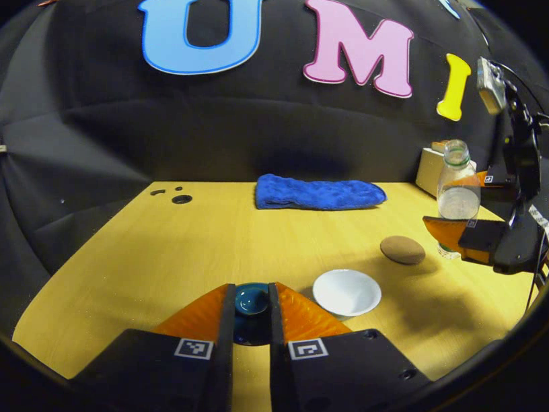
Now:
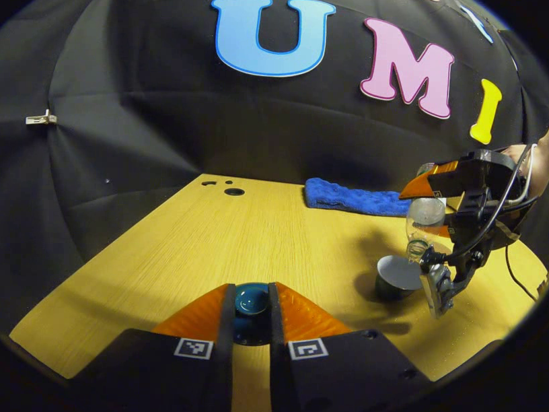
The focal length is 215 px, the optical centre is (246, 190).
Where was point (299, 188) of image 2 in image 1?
[251, 187]
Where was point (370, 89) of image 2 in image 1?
[315, 73]
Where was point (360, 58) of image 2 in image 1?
[302, 42]
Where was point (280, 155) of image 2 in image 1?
[226, 155]
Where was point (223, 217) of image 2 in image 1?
[170, 227]
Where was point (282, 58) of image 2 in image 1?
[213, 52]
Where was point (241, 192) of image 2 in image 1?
[189, 198]
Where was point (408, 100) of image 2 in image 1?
[362, 81]
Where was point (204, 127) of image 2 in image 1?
[144, 135]
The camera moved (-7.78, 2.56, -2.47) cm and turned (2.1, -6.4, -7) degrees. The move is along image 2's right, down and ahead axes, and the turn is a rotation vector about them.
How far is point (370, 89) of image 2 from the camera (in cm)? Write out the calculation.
Match in image 1: (315, 73)
Lens distortion: too large to triangulate
Estimated depth ≈ 45.5 cm
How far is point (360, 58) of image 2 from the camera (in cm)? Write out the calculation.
Match in image 1: (302, 42)
Lens distortion: too large to triangulate
Estimated depth ≈ 41.6 cm
